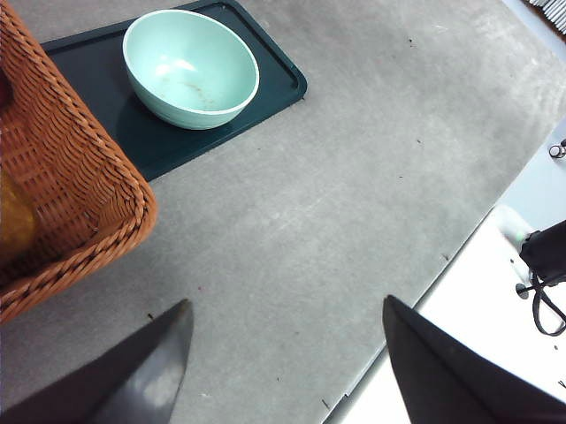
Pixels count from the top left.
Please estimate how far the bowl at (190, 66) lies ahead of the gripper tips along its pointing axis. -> 34.5 cm or so.
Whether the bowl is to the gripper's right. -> no
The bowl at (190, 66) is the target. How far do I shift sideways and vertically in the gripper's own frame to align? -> It's 10.5 cm left and 6.7 cm up.
